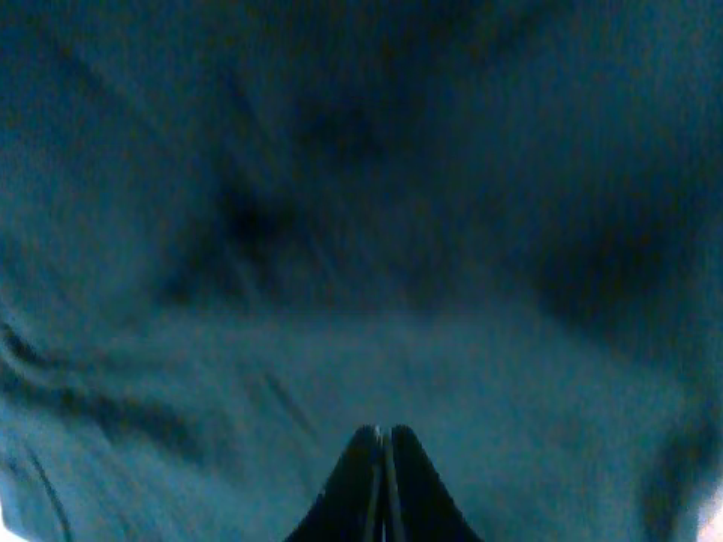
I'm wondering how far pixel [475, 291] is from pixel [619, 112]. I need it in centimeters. 5.4 centimeters
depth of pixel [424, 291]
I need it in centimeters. 13.6 centimeters
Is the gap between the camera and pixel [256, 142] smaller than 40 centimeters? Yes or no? Yes
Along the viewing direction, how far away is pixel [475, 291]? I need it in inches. 5.0 inches
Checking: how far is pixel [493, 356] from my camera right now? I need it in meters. 0.130 meters
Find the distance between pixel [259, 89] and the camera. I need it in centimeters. 14.3 centimeters
